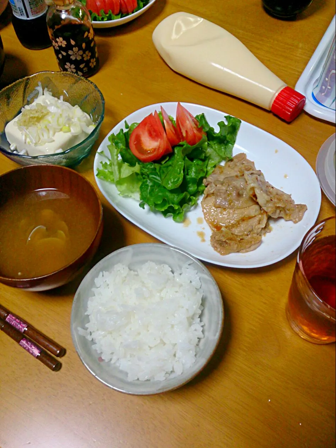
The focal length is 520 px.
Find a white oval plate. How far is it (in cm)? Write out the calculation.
Pixel: (197, 229)
Opposite edges: (97, 184), (319, 202)
Size in pixels = sqrt((319 - 97)^2 + (202 - 184)^2) = 223 px
Real size: about 24.0 cm
Depth = focal length * real size / size in pixels = 520 * 24.0 / 223 = 56.0 cm
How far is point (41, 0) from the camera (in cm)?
64.3
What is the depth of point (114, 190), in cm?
57.4
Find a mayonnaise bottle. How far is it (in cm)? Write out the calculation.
Pixel: (222, 63)
Opposite edges: (158, 25), (300, 110)
Size in pixels = sqrt((300 - 158)^2 + (110 - 25)^2) = 165 px
Real size: about 20.5 cm
Depth = focal length * real size / size in pixels = 520 * 20.5 / 165 = 64.6 cm
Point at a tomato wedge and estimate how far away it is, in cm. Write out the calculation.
Pixel: (149, 139)
Opposite edges: (148, 161), (150, 114)
Size in pixels = sqrt((150 - 148)^2 + (161 - 114)^2) = 47 px
Real size: about 5.2 cm
Depth = focal length * real size / size in pixels = 520 * 5.2 / 47 = 57.5 cm
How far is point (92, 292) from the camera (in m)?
0.483
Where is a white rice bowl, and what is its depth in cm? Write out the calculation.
Pixel: (146, 319)
Opposite edges: (87, 367), (207, 270)
Size in pixels = sqrt((207 - 87)^2 + (367 - 270)^2) = 154 px
Real size: about 13.8 cm
Depth = focal length * real size / size in pixels = 520 * 13.8 / 154 = 46.6 cm
